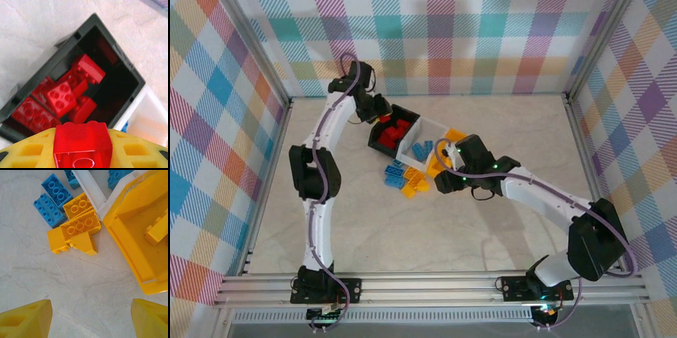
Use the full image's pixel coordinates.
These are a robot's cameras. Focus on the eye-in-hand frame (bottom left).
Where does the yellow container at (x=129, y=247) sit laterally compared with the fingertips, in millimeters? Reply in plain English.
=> Relative to the jaws, the side-to-side position of the yellow container at (x=129, y=247) is 51 millimeters to the right.
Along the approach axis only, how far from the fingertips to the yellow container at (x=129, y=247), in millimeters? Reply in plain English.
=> Projected onto the approach axis, the distance from the fingertips to the yellow container at (x=129, y=247) comes to 98 millimeters.
